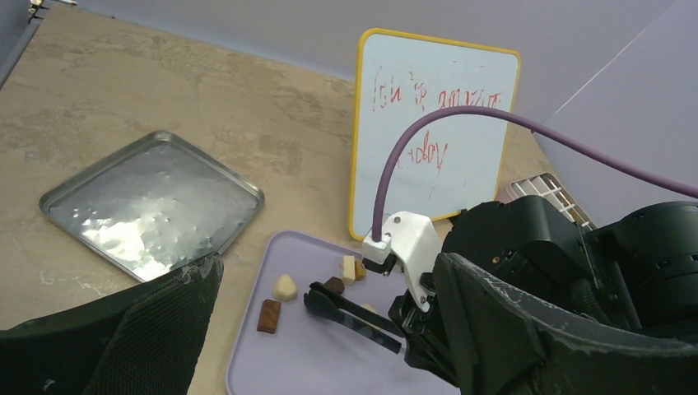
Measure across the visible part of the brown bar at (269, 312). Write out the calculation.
True span ~ 3.5 cm
Endpoints: (265, 332), (272, 300)
Apparent span = sqrt((272 - 265)**2 + (332 - 300)**2) = 33 px
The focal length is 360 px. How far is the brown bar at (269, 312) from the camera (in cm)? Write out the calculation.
Distance = focal length * true span / apparent span = 360 * 3.5 / 33 = 38.2 cm
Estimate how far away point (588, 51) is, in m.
0.854
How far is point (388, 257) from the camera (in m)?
0.275
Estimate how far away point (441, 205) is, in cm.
59.5
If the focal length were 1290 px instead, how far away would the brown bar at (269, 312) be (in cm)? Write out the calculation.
Distance = focal length * true span / apparent span = 1290 * 3.5 / 33 = 136.8 cm
